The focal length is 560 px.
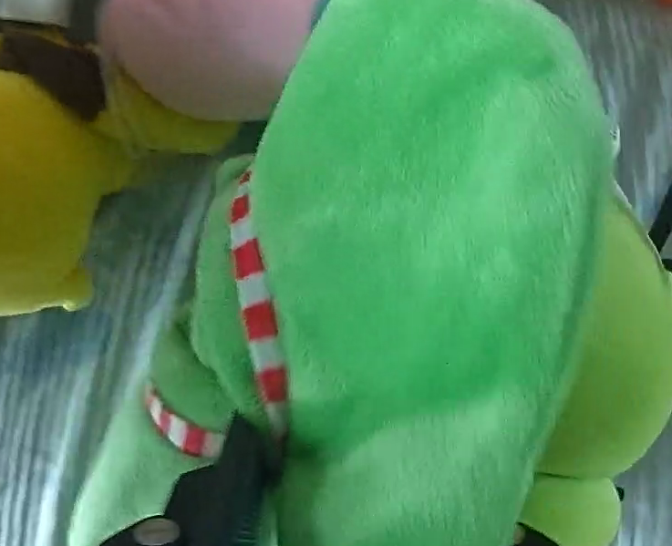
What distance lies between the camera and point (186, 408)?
0.152 m

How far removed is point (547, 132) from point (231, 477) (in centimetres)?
8.0

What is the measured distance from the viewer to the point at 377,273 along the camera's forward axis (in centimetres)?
10.1

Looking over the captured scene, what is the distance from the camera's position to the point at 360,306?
10.2 cm

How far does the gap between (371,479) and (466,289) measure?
3.6 cm

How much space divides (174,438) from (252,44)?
0.136 meters

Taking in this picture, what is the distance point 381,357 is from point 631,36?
11.54 inches

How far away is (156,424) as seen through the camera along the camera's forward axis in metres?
0.158

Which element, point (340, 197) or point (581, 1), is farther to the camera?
point (581, 1)

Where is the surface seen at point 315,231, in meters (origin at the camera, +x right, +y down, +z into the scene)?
(-0.004, -0.008, 0.108)

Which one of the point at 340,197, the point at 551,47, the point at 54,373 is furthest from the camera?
the point at 54,373

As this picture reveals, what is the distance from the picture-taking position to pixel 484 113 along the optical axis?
91mm

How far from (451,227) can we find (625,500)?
18.0 cm

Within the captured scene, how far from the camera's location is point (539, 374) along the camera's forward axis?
8.3 cm

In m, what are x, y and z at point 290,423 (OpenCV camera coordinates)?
(-0.009, 0.030, 0.109)

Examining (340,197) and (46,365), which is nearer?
(340,197)

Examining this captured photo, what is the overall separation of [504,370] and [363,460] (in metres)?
0.029

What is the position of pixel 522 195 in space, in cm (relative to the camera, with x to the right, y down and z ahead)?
(3.0, -1.2, 8.6)

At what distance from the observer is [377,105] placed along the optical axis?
10.2 cm

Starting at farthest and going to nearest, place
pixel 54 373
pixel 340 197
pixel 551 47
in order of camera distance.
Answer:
pixel 54 373, pixel 340 197, pixel 551 47

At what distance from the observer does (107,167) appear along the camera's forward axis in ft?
0.734

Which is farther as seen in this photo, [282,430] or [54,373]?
[54,373]

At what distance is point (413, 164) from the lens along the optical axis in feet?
0.321
